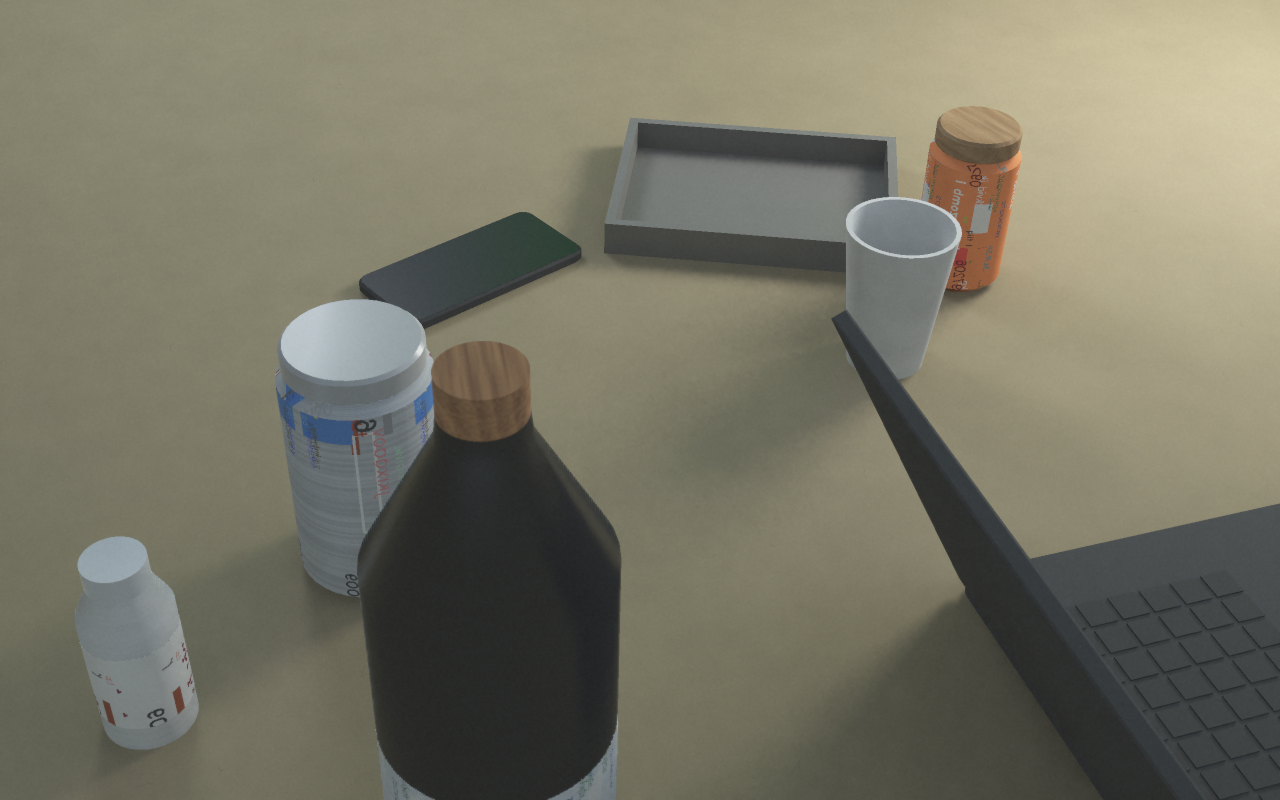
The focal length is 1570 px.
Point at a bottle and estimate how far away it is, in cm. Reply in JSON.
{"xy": [133, 646], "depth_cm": 70.6}
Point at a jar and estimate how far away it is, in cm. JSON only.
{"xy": [975, 187], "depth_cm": 101.5}
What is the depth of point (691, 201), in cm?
115.3
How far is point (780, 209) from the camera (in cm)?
114.7
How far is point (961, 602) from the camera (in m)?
0.84
